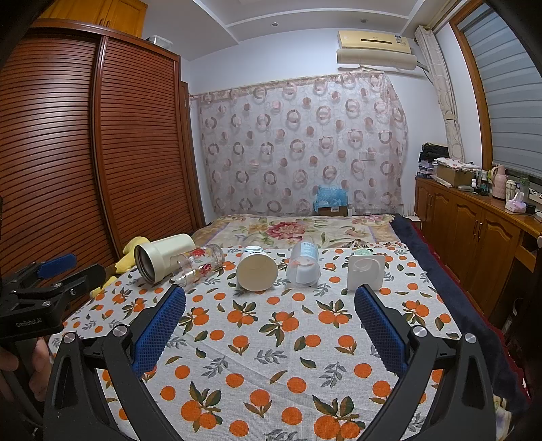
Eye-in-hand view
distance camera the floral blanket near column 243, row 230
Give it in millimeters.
1419
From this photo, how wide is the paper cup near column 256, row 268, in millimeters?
69
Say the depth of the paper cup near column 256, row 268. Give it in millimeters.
346
